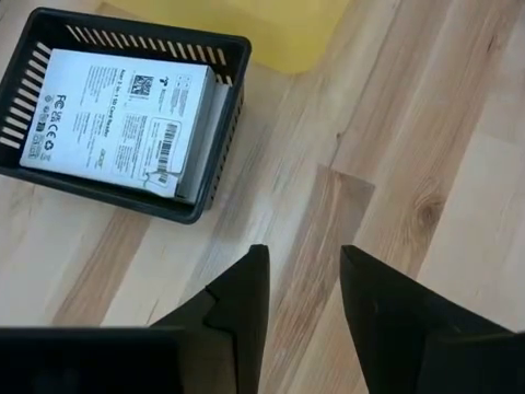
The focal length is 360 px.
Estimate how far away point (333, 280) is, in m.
0.223
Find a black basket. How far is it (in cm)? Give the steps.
Pixel: (57, 29)
Opposite edges: (88, 196), (135, 22)
Apparent size = √((135 - 88)² + (196 - 22)²) = 180 px
Actual size ≈ 11.3 cm
Depth = focal length · actual size / apparent size = 360 · 11.3 / 180 = 22.6 cm
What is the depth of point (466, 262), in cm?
21.5
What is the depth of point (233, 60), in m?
0.219
